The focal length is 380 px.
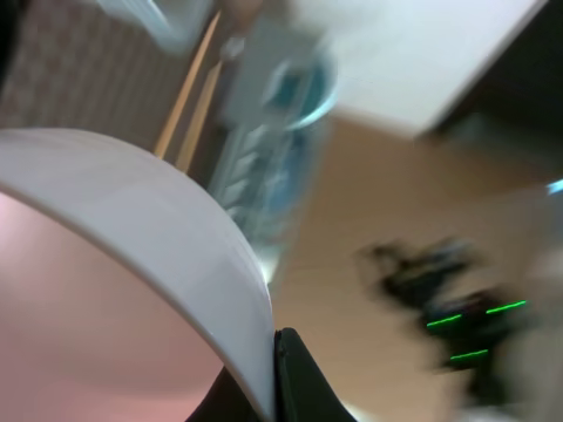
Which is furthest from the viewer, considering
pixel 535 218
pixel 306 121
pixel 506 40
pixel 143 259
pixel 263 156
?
pixel 535 218

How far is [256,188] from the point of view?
51.4 cm

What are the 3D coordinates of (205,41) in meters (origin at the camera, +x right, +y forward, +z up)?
(-0.085, 0.422, 0.190)

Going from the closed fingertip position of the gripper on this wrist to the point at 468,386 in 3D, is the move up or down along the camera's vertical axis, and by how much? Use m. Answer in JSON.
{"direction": "down", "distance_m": 0.211}

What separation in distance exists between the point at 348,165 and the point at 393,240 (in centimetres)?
25.1

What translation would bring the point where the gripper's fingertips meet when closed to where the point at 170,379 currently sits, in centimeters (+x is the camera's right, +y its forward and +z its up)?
(-3.4, 3.8, -2.6)

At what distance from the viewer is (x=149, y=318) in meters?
0.132

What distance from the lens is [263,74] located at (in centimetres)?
52.5

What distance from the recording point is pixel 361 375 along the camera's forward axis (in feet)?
3.573

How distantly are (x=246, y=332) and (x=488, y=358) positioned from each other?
583 mm

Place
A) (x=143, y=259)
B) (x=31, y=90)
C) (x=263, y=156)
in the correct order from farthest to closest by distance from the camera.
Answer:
(x=263, y=156)
(x=31, y=90)
(x=143, y=259)

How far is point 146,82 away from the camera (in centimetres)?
33.9

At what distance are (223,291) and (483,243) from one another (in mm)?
1153

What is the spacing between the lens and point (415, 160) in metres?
1.108

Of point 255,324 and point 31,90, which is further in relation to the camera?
point 31,90

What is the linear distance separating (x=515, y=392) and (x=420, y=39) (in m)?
0.586

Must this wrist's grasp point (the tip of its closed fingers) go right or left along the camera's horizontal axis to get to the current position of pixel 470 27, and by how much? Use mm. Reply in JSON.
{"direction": "right", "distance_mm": 311}

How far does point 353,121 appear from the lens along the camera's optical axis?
1.141 m

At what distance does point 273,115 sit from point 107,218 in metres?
0.476

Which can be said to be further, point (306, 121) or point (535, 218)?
point (535, 218)

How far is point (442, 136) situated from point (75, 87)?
1.041 metres

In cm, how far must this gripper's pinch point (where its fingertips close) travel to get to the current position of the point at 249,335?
2.4

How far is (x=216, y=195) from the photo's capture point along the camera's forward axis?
0.516 meters

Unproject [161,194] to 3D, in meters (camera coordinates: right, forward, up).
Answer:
(-0.026, 0.081, 0.004)

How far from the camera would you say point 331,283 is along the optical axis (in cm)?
110.6

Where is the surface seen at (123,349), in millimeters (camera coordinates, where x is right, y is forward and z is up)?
(-57, 134, -50)
